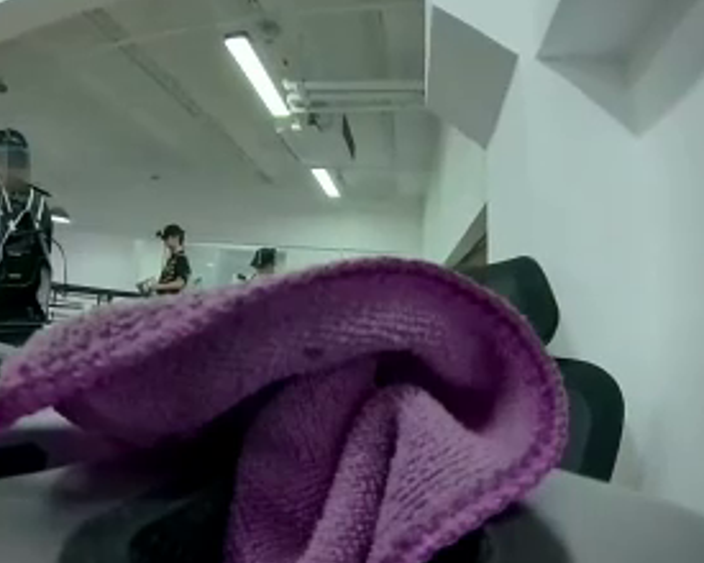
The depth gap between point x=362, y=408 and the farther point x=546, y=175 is 47cm.
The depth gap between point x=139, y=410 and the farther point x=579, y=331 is 46cm.
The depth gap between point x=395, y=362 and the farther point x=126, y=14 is 233cm.
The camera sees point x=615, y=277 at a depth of 52cm.
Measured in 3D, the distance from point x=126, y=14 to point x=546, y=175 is 351cm.
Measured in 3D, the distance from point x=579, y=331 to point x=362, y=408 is 56cm.
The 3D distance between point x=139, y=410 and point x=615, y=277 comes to 63cm.
